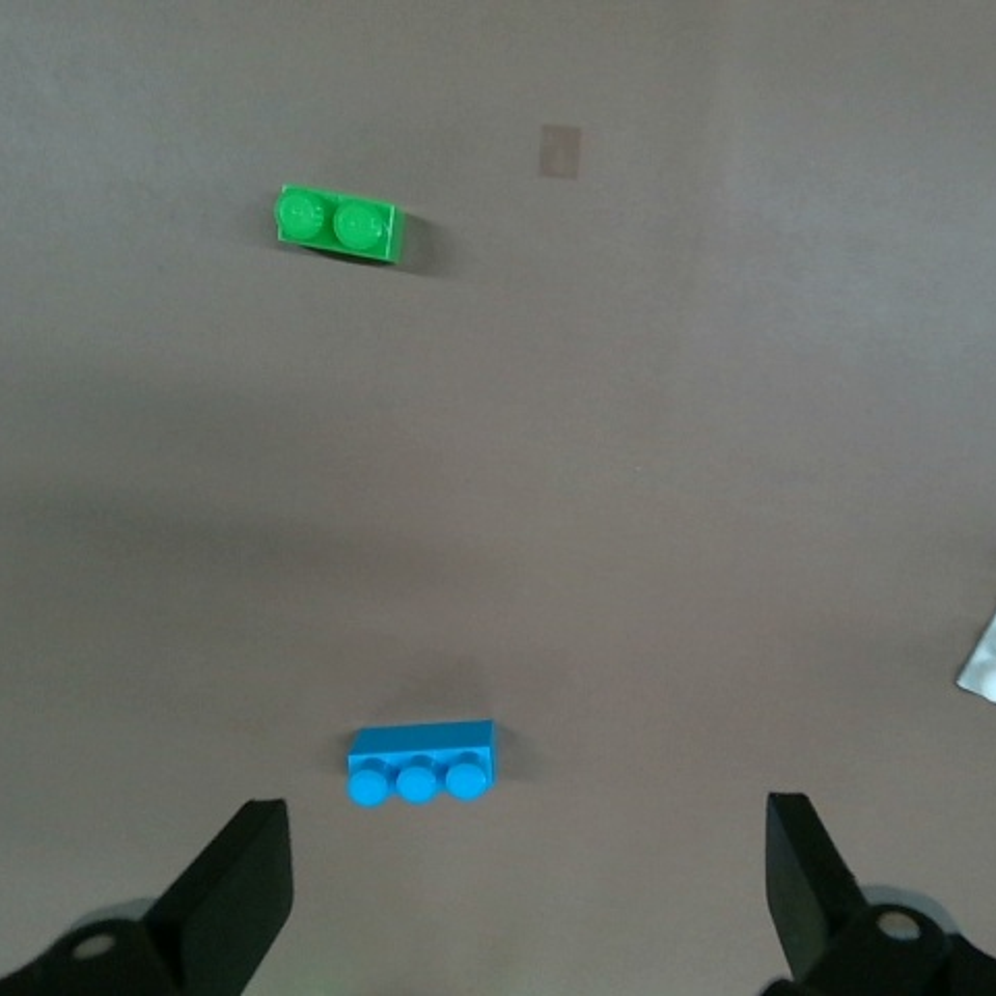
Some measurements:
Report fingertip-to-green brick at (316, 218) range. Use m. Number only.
0.376
